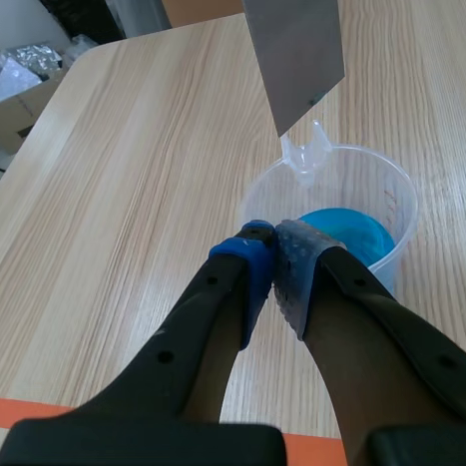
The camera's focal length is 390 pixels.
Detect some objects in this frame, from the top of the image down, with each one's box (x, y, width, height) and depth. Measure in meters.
1. clear plastic bag: [64, 35, 34, 32], 2.162 m
2. clear plastic measuring cup: [239, 122, 179, 170], 0.255 m

